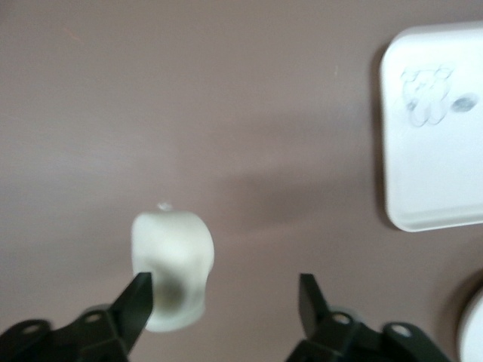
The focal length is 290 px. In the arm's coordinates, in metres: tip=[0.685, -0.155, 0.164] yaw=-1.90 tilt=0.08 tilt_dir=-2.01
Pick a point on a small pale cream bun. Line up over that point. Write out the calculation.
Small pale cream bun: pixel (172, 269)
Where the gripper would land: (222, 224)
Offset right in the image ≈ -0.032 m
Offset up in the image ≈ 0.010 m, after correcting for the viewing angle (in raw pixels, the point is below the landing spot)
Image right, in the arm's axes = (cos(yaw), sin(yaw)) = (cos(-1.90), sin(-1.90)) = (-0.323, -0.946)
Image up, in the arm's axes = (-sin(yaw), cos(yaw)) = (0.946, -0.323)
Move = offset right × image right + offset up × image up = -0.032 × (-0.323, -0.946) + 0.010 × (0.946, -0.323) = (0.020, 0.027) m
Target = tip + move = (0.685, -0.155) + (0.020, 0.027) = (0.705, -0.128) m
Length of the move = √(0.020² + 0.027²) = 0.034 m
Already lined up (within 0.02 m)? 0.034 ≥ 0.02, so no
